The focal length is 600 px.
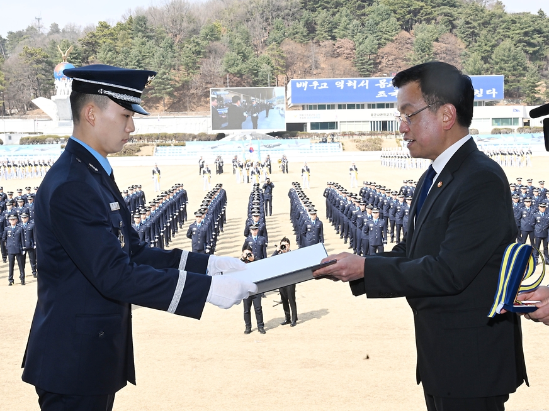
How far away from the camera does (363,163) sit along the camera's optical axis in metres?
53.5

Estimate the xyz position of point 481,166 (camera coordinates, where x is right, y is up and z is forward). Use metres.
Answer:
(0.92, 0.18, 2.69)

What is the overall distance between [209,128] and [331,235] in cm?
6054

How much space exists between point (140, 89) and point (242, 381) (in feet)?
16.7

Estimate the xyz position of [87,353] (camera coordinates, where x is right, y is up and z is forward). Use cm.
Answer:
(-80, -63, 255)

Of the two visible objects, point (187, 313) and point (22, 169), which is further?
point (22, 169)

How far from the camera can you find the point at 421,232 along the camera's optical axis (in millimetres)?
2836

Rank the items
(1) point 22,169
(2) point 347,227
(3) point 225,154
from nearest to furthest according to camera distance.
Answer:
(2) point 347,227 → (1) point 22,169 → (3) point 225,154

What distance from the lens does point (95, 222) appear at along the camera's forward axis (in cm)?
249

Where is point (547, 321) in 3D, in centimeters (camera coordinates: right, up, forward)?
(97, -41, 215)

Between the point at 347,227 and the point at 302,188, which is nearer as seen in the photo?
the point at 347,227

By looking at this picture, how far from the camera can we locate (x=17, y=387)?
7158mm

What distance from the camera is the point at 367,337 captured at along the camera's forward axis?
8941 millimetres

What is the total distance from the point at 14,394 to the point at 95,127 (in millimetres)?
5330

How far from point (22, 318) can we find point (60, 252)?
9162mm

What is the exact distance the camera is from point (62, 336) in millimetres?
2548

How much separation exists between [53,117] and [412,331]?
75366 millimetres

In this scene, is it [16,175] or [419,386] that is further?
[16,175]

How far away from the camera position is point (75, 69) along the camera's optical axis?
2755mm

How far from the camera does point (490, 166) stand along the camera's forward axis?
2.70 metres

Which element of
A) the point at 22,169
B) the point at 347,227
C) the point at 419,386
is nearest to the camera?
the point at 419,386

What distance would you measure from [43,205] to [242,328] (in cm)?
755

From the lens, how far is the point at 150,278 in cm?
257
